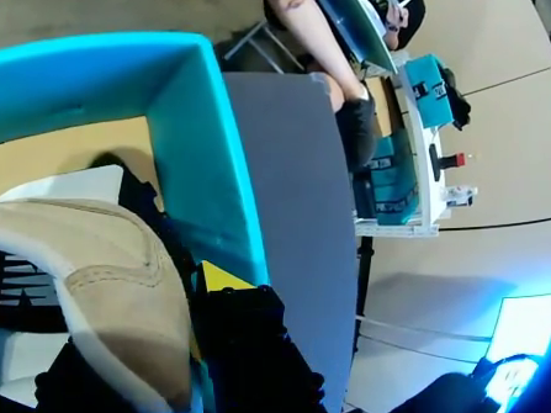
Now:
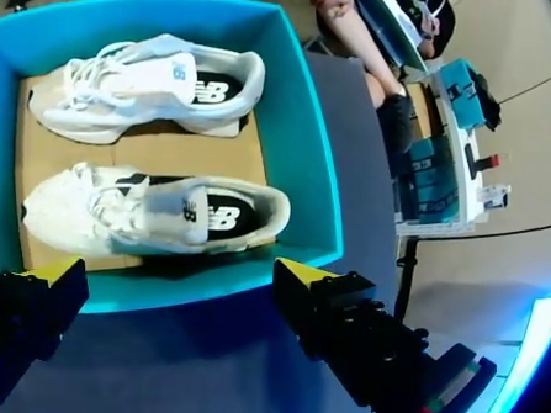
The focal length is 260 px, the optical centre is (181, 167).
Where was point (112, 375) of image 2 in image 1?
out of view
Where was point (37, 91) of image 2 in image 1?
out of view
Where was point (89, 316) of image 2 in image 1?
out of view
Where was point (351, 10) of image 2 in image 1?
out of view
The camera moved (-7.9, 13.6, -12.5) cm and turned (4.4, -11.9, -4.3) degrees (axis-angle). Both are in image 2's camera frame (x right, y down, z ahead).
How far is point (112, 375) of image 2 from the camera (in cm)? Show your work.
Same point in image 1: out of view, so can't triangulate
Estimated depth ≈ 27.8 cm
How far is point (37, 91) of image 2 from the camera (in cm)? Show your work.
Same point in image 1: out of view, so can't triangulate
Estimated depth ≈ 26.8 cm
